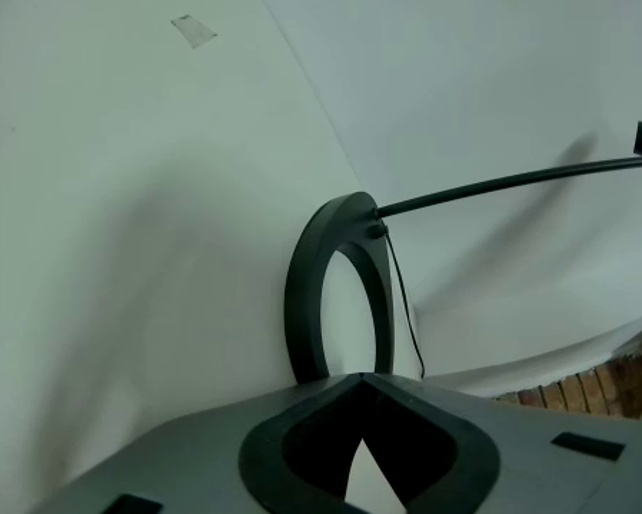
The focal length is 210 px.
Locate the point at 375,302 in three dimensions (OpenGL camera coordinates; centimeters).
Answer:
(5.2, -4.5, -20.1)

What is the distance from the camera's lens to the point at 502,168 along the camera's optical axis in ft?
0.693

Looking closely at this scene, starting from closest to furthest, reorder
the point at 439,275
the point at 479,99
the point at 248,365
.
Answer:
the point at 248,365
the point at 479,99
the point at 439,275

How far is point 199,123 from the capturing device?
8.7 centimetres

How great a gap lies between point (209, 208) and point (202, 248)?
0.058 ft

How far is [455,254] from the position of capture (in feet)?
1.040

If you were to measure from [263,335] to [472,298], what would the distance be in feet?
1.454

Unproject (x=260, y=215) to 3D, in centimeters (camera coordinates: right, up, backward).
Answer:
(-3.1, 2.1, -11.1)

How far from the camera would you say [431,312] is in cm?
42.5

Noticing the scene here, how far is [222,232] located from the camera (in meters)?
0.089

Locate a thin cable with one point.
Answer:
(403,307)

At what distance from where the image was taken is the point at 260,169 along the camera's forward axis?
11.8cm

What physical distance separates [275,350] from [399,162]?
0.836 ft

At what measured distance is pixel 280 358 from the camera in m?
0.096

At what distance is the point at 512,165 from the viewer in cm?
20.4

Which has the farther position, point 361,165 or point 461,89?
point 361,165

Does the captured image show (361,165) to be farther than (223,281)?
Yes

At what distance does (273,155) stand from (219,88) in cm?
5.0
